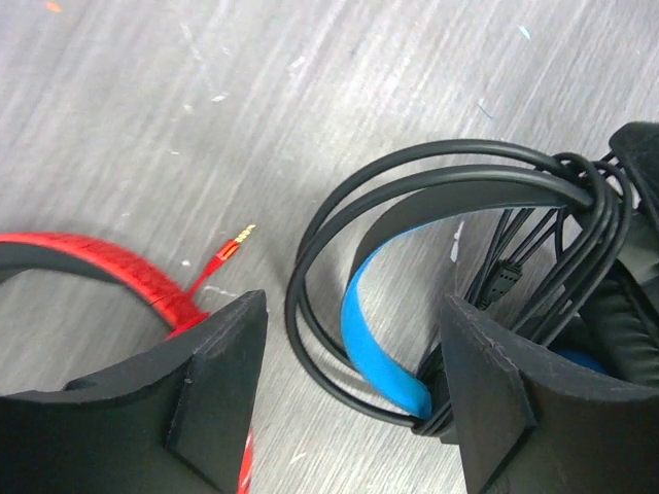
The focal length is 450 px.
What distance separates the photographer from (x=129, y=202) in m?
0.252

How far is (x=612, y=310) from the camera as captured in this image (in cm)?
18.5

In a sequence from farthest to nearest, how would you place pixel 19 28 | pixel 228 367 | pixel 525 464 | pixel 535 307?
pixel 19 28 → pixel 535 307 → pixel 228 367 → pixel 525 464

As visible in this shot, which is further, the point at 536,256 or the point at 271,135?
the point at 536,256

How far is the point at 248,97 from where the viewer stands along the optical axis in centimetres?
25.7

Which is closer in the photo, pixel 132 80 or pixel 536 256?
pixel 132 80

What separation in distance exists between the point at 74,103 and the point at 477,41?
23.7 cm

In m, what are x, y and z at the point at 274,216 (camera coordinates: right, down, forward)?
(-0.032, -0.018, 0.264)

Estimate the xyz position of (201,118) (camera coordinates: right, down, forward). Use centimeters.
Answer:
(-7.1, -7.2, 25.5)

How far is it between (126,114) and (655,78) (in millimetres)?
346

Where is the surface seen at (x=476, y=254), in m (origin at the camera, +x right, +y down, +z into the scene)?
(0.096, 0.005, 0.285)

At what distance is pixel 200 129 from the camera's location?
0.836 feet

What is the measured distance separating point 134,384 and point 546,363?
73 mm

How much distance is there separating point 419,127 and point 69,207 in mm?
204

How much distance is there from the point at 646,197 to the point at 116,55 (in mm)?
264

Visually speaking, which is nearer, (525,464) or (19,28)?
(525,464)

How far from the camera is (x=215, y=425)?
9.9 cm

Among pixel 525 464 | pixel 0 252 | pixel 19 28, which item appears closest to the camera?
pixel 525 464

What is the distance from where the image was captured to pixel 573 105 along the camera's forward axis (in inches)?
11.32

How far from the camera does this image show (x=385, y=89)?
26.8 cm

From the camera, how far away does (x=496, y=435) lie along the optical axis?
0.086 m

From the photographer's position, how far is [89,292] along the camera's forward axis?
252mm

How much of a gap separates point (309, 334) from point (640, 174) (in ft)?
0.623
